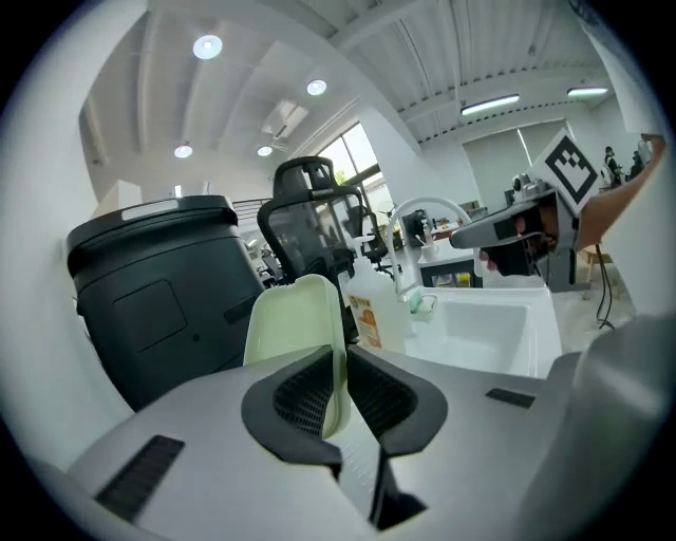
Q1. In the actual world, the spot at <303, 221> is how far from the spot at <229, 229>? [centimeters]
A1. 28.8

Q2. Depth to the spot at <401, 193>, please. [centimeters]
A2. 429.7

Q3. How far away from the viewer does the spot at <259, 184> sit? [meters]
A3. 5.498

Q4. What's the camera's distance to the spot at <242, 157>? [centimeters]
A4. 479.2

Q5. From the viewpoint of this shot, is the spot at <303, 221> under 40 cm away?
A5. no

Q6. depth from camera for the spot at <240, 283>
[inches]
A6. 16.8

